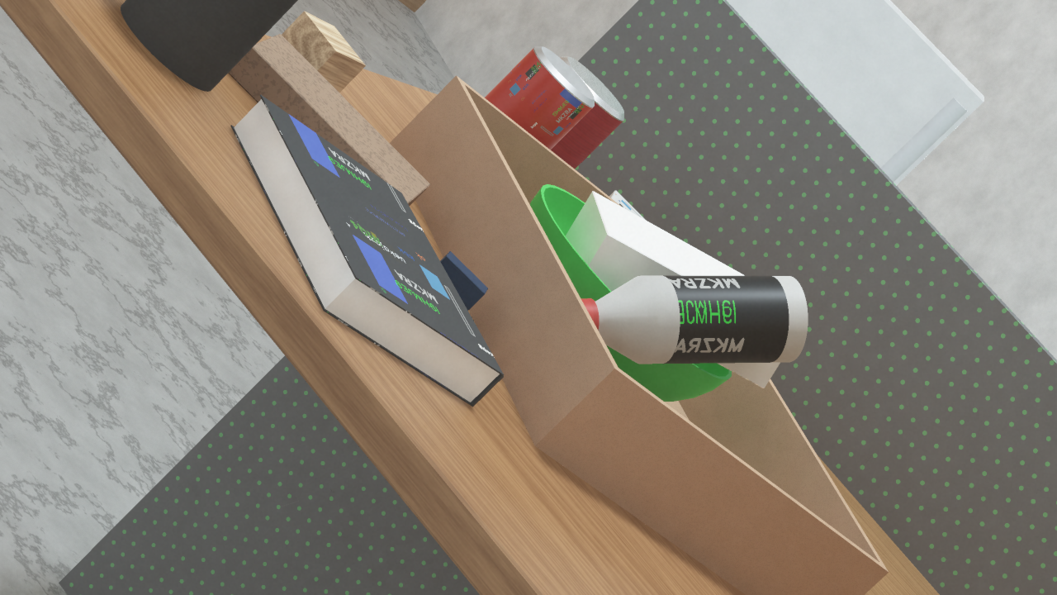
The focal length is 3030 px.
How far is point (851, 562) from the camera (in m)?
2.13
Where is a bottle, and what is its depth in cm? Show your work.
Pixel: (703, 319)
Edge pixels: (592, 319), (808, 319)
Size in pixels = 808 - 592 = 216 px
Actual size ≈ 15.7 cm
Distance = focal length × actual size / size in pixels = 3030 × 15.7 / 216 = 220.2 cm
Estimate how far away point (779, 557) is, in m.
2.11
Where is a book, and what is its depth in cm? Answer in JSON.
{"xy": [366, 253], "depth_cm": 190.8}
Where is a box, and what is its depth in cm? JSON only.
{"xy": [323, 111], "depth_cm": 211.6}
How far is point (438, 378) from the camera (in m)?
1.93
